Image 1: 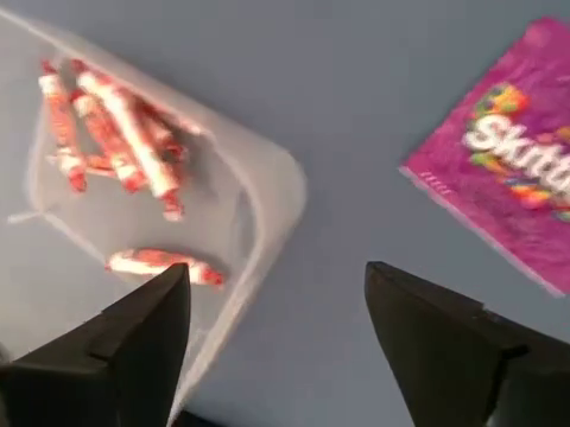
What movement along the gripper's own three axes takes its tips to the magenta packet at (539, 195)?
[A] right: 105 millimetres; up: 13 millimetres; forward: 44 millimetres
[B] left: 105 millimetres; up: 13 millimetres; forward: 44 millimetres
A
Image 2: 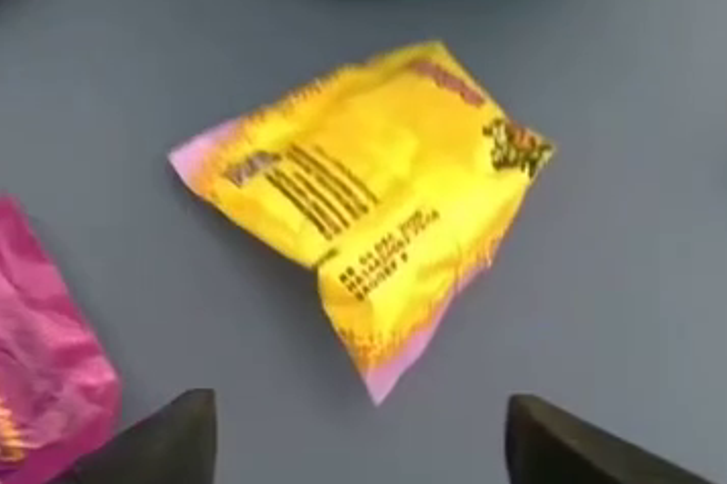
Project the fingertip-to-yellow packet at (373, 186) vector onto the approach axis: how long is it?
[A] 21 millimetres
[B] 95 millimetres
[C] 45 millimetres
C
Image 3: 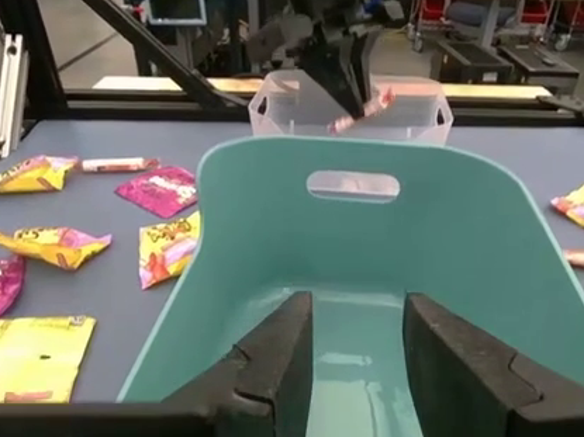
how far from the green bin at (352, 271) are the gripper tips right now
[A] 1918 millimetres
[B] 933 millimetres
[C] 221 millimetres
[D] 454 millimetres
C
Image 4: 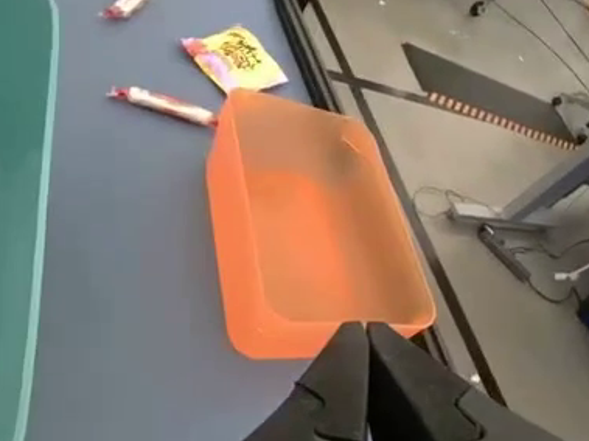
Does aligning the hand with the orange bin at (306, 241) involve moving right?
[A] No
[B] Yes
A
